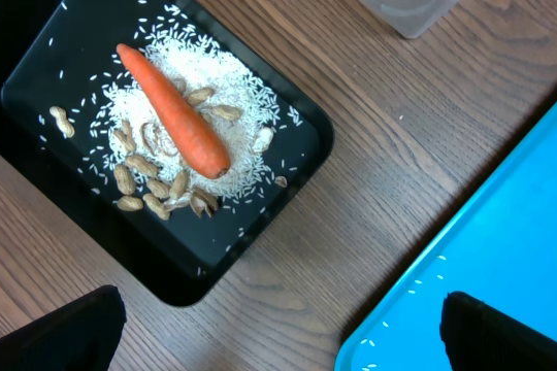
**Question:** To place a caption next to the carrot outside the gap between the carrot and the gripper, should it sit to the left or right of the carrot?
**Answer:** left

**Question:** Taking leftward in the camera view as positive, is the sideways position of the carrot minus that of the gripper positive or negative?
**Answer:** positive

